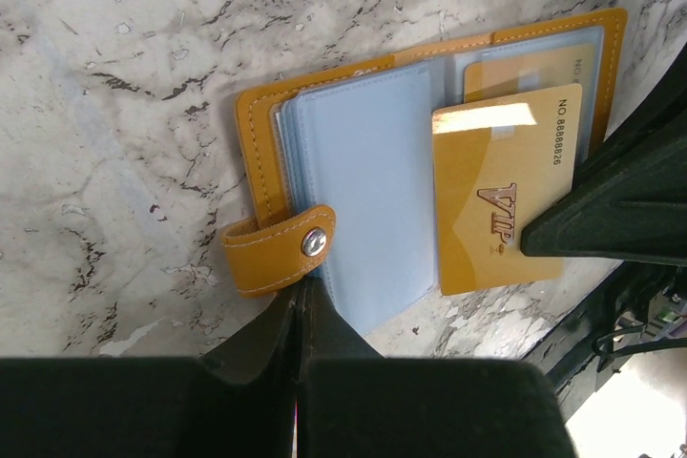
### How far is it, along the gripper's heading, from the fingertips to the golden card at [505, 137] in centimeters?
4.4

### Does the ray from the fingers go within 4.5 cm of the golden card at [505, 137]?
No

